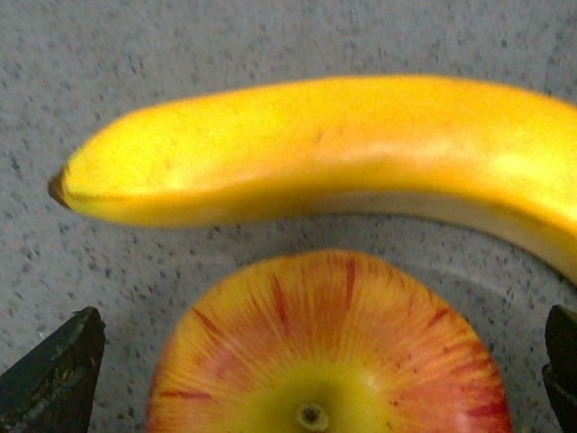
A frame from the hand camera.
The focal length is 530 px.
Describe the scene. A yellow banana and a red and yellow apple lie on a speckled grey surface. Dark gripper fingers show at the left and right edges. Both fruits are partly cut off by the frame.
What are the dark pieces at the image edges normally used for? Gripping and holding objects
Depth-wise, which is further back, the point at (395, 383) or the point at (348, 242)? point at (348, 242)
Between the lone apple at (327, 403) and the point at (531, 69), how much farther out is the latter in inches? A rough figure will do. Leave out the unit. 4
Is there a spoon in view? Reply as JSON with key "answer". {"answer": "no"}
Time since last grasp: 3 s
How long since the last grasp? It has been 3 seconds since the last grasp.
